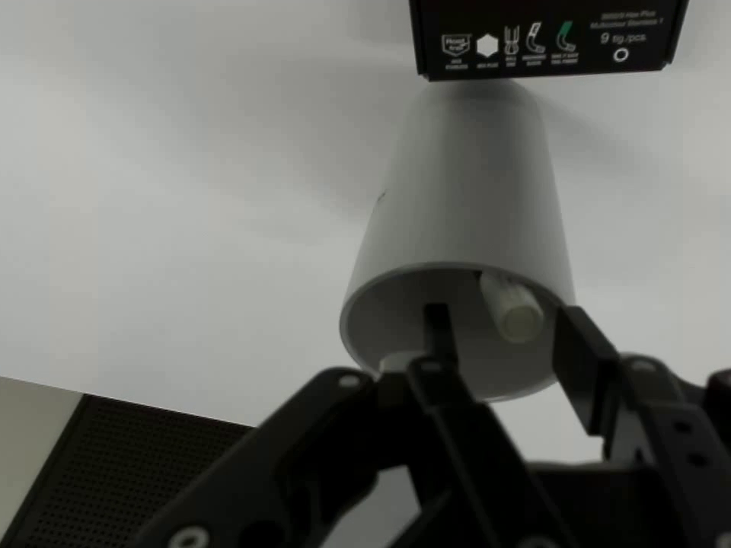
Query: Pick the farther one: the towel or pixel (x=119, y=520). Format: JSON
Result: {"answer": null}
